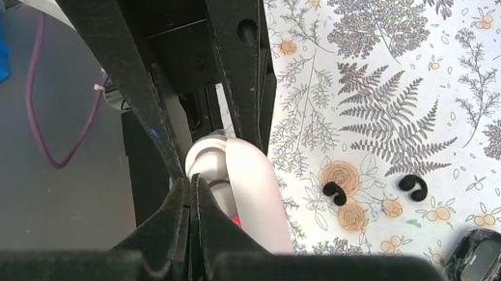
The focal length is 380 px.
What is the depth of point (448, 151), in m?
0.375
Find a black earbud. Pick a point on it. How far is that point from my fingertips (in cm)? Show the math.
Where the fingertips would meet: at (191, 186), depth ≈ 14.9 cm
Black earbud: at (408, 182), depth ≈ 37.0 cm
Forward = object depth - fingertip depth = 37.0 - 14.9 = 22.1 cm
Right of the fingertips ≈ 21.1 cm
Down from the fingertips ≈ 2.5 cm
Total distance = sqrt(forward^2 + right^2 + down^2) = sqrt(22.1^2 + 21.1^2 + 2.5^2) = 30.7 cm
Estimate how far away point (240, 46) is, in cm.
14.8
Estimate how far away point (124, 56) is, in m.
0.151
